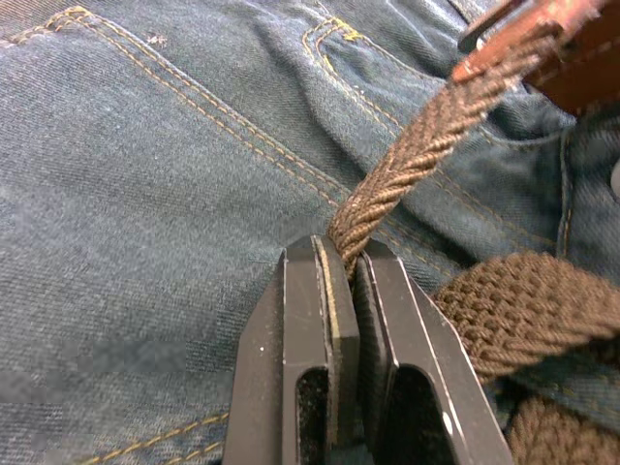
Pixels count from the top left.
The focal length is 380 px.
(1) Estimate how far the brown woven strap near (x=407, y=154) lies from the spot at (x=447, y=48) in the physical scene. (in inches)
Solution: Roughly 4.9 inches in a straight line.
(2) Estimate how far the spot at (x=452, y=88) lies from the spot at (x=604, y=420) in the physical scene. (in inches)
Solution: Roughly 2.8 inches in a straight line.
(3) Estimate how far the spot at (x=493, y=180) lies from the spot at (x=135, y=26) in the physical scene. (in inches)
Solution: Roughly 5.9 inches in a straight line.
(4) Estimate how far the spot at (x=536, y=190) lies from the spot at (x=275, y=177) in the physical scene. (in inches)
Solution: Roughly 3.4 inches in a straight line.
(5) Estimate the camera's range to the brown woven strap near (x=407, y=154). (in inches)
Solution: Roughly 3.0 inches from the viewpoint.
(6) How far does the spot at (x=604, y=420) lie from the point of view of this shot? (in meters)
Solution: It's about 0.071 meters away.
